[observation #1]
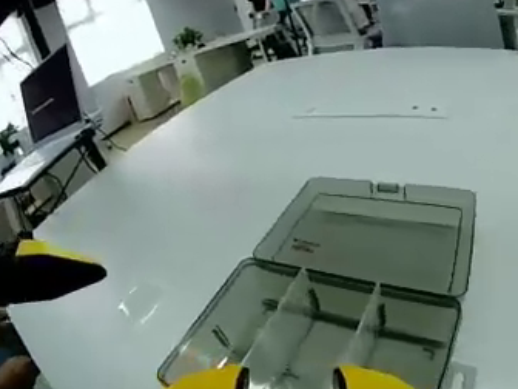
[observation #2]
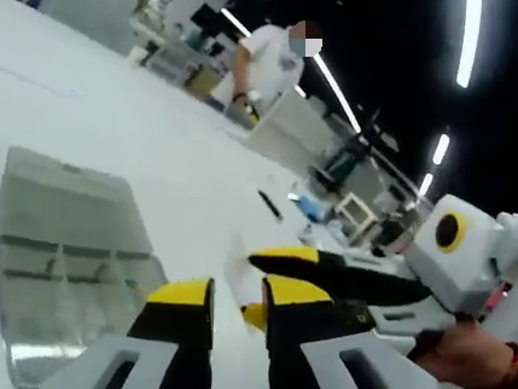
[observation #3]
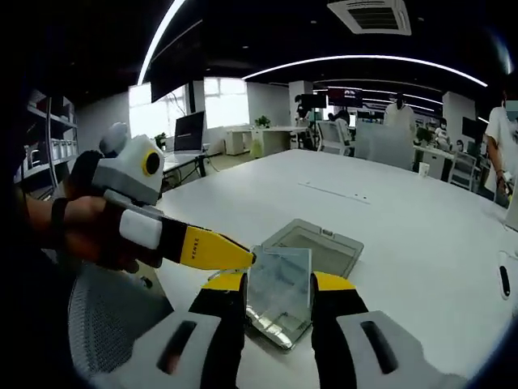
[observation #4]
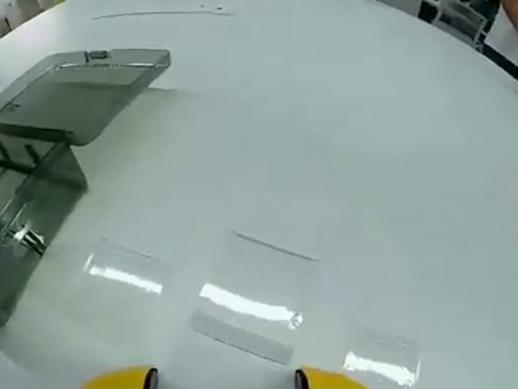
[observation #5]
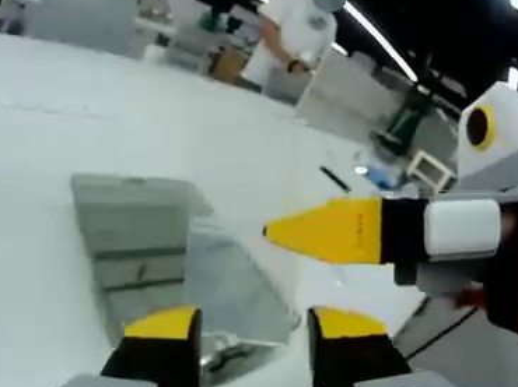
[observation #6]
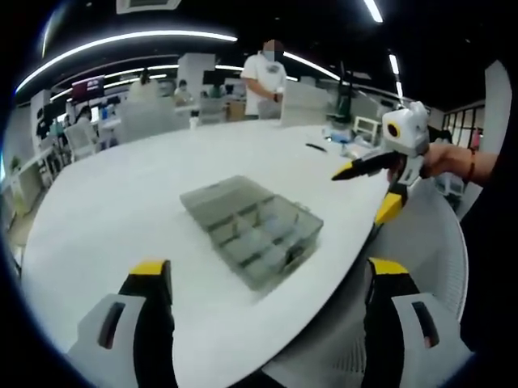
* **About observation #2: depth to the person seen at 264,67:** 144.9 centimeters
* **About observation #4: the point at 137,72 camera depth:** 21.6 centimeters
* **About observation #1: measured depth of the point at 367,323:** 17.3 centimeters
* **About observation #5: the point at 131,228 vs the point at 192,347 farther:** the point at 131,228
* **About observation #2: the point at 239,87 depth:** 139.2 centimeters
